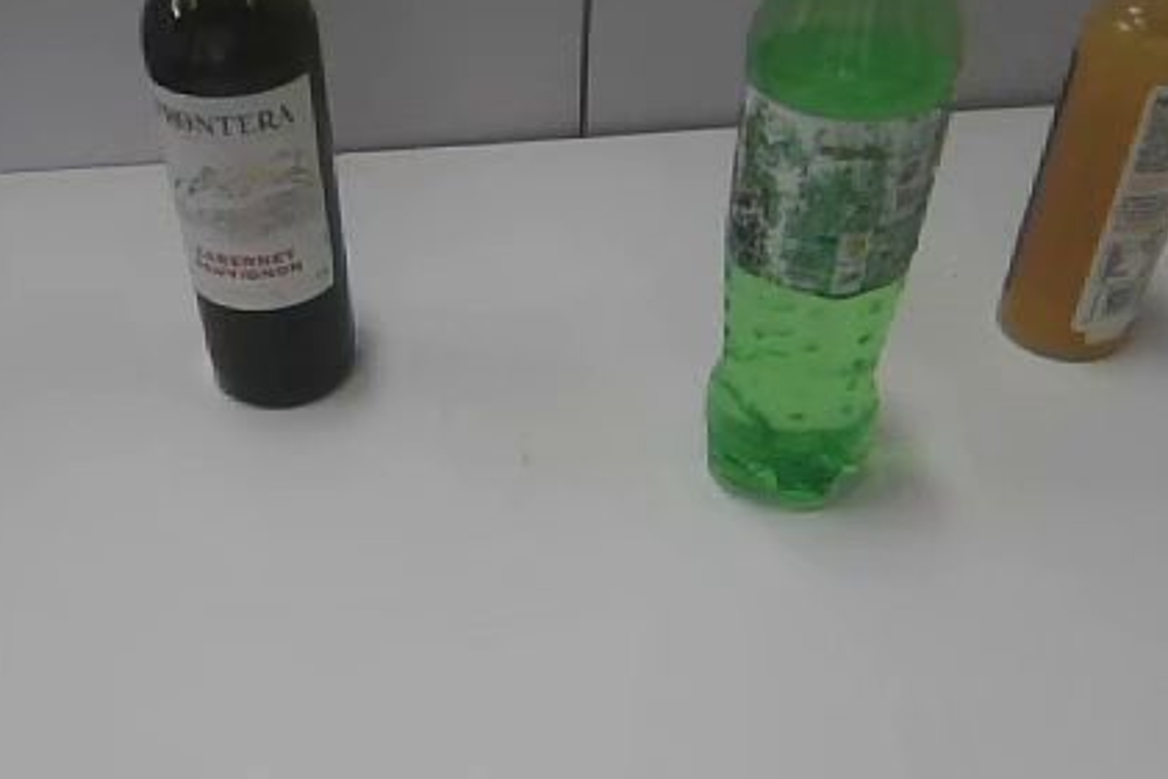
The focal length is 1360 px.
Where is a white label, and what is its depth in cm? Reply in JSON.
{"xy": [251, 187], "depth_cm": 48.4}
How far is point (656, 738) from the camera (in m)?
0.438
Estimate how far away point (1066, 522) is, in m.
0.506
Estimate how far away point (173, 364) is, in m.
0.578
